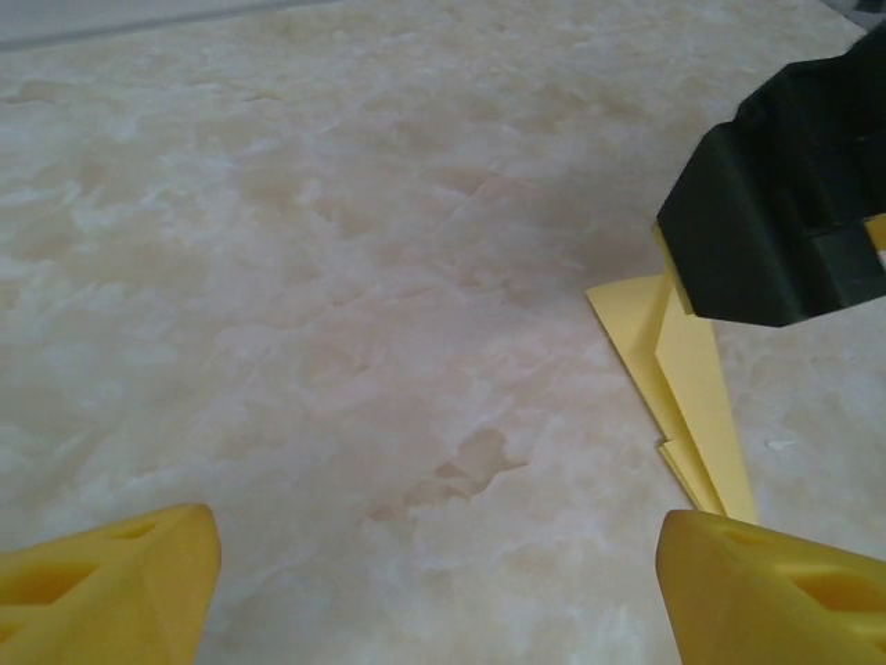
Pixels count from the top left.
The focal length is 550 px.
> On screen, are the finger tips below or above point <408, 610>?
above
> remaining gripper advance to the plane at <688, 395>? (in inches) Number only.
7.0
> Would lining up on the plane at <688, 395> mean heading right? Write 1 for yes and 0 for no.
1
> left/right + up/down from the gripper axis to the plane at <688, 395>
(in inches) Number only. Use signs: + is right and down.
(5.3, 3.3)
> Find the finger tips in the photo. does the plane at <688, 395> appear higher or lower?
higher
